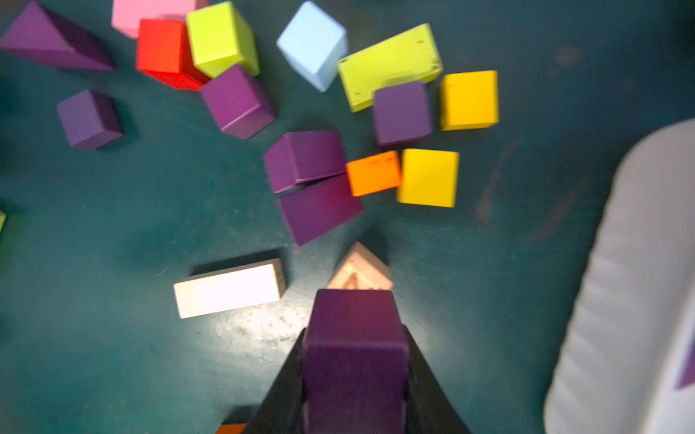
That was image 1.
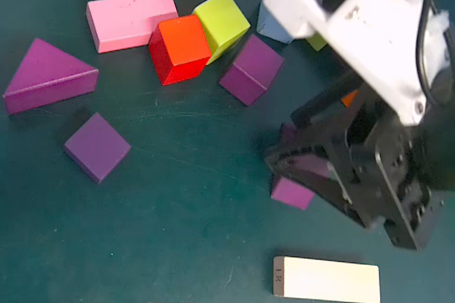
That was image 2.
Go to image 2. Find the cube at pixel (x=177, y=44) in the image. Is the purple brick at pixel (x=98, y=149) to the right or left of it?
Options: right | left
left
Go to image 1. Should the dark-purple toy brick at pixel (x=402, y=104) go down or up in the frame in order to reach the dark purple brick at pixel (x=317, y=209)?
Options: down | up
down
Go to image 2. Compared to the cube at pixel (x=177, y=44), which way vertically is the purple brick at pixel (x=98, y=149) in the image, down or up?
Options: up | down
down
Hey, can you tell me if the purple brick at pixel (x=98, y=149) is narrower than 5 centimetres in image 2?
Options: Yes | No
Yes
